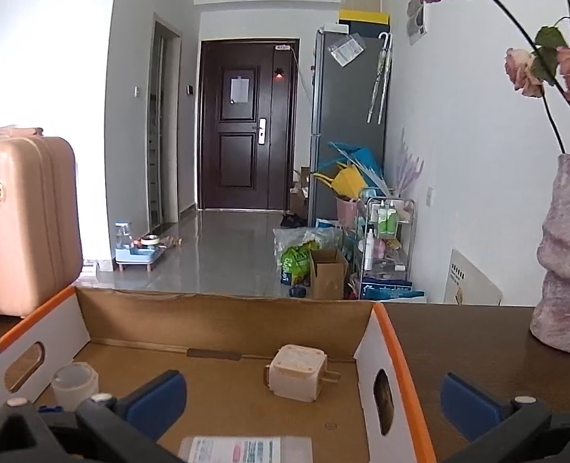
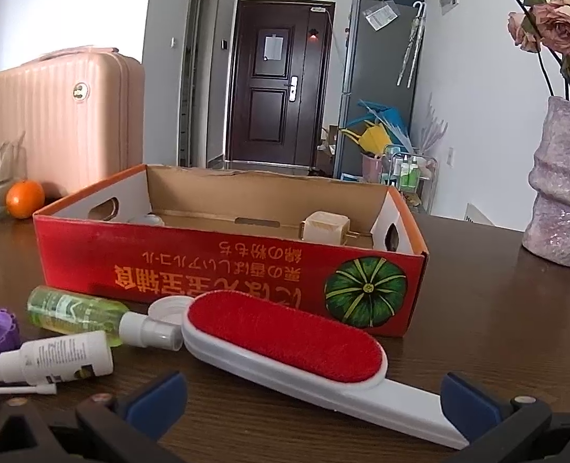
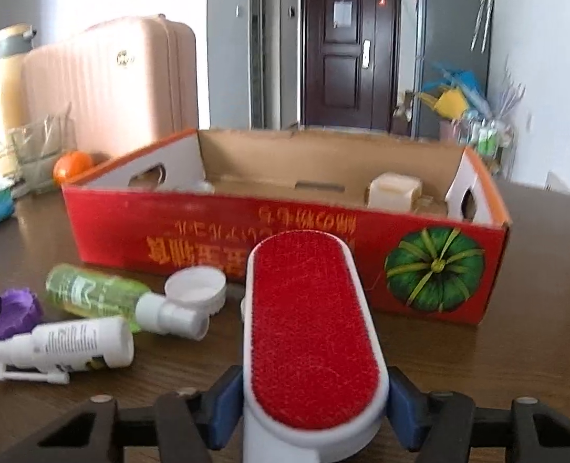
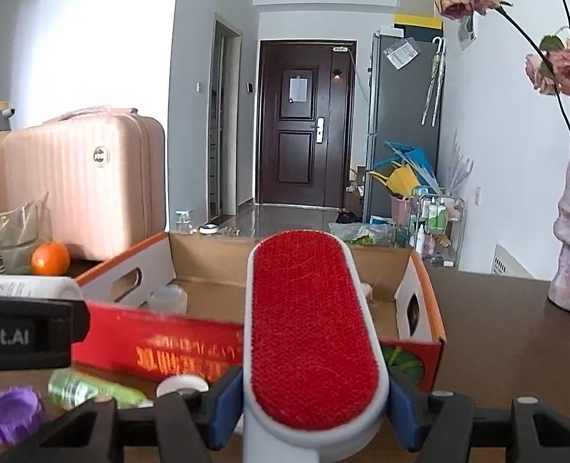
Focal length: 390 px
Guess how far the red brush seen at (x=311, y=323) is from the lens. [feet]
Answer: 0.5
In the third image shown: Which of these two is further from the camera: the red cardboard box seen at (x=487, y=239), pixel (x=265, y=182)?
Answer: pixel (x=265, y=182)
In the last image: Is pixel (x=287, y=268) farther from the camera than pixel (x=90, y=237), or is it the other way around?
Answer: pixel (x=90, y=237)
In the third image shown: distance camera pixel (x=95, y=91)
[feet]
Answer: 1.7
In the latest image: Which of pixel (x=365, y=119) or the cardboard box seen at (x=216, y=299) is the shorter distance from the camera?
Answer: cardboard box seen at (x=216, y=299)
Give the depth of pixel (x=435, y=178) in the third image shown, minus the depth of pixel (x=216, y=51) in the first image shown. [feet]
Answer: -13.0
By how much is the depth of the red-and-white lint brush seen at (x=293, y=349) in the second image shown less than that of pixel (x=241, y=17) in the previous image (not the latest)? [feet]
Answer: 9.3
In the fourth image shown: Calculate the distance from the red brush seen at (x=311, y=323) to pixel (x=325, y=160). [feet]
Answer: 15.6
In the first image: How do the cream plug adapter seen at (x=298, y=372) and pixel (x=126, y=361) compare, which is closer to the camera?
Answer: cream plug adapter seen at (x=298, y=372)
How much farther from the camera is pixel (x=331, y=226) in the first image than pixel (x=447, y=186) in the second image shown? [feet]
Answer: 3.4
